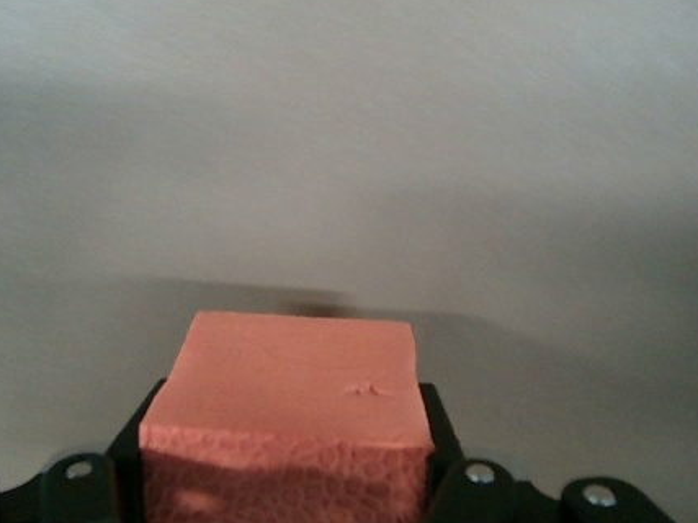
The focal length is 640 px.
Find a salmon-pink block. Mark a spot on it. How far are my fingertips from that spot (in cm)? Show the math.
Where the fingertips would meet: at (295, 432), depth ≈ 16.4 cm
Salmon-pink block: at (285, 435), depth ≈ 12.4 cm
Forward = object depth − fingertip depth = 12.4 − 16.4 = -4.0 cm
Right of the fingertips ≈ 0.1 cm
Down from the fingertips ≈ -1.5 cm
Distance = √(forward² + right² + down²) = √((-4.0)² + 0.1² + (-1.5)²) = 4.3 cm
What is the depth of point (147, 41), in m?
0.208
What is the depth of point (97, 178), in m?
0.214
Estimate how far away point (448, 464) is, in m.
0.120
